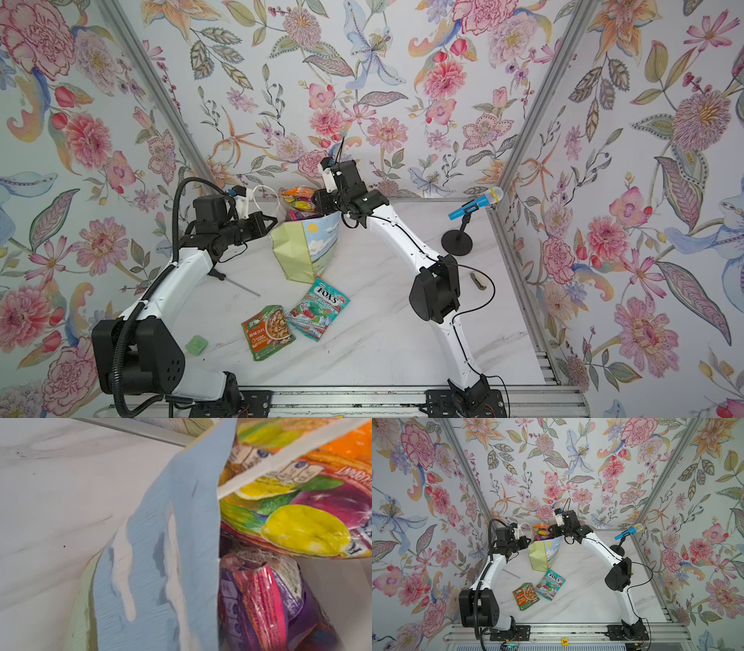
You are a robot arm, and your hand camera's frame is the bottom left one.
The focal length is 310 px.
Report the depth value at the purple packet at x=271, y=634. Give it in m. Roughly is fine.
0.15 metres

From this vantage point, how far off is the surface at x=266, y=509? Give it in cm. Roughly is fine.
15 centimetres

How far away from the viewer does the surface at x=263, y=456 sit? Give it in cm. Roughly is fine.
15 centimetres

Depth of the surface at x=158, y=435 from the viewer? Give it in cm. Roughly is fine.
49 centimetres

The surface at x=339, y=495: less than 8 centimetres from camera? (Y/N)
N

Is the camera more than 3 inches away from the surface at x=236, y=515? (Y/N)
Y

